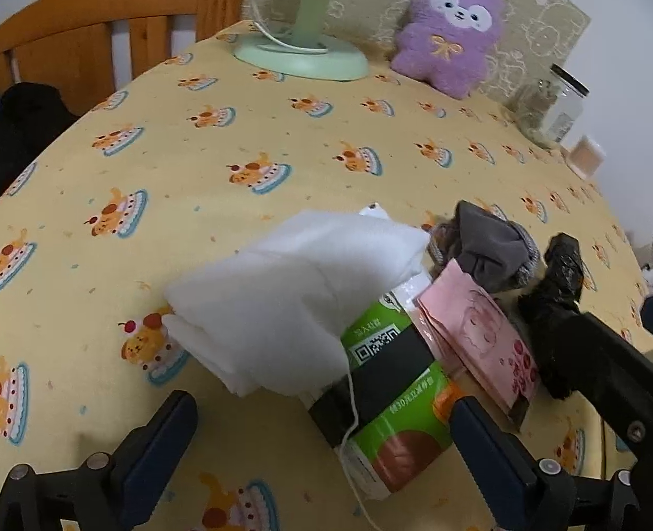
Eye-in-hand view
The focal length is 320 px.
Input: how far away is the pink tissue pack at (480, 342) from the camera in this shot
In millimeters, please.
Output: 136 mm.
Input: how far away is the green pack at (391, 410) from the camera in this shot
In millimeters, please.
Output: 99 mm.
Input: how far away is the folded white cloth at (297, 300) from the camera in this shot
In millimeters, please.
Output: 83 mm.
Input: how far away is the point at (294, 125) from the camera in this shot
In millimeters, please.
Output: 234 mm.
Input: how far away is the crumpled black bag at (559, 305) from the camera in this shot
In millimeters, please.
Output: 157 mm.
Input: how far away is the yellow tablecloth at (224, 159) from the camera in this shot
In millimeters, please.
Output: 192 mm.
